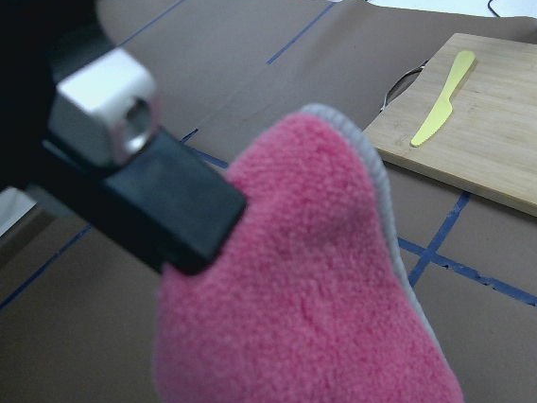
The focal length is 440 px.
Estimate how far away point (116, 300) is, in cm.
48.6
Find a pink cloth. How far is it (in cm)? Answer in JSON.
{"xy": [269, 349], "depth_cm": 12.3}
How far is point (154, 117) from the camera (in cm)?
11.2
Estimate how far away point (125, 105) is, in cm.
10.5
